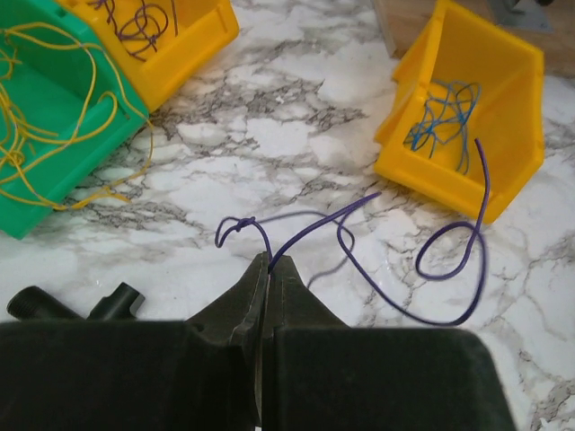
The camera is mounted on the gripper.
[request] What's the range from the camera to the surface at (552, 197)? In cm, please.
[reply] Close to 38.7 cm.
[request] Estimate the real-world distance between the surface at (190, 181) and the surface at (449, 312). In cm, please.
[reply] Estimated: 24.3 cm.
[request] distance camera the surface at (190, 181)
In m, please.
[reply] About 0.278 m from the camera.
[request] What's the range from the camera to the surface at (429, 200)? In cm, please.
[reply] Roughly 33.7 cm.
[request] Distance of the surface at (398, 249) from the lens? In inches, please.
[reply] 12.1 in or so.
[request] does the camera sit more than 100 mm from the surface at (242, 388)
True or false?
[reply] false
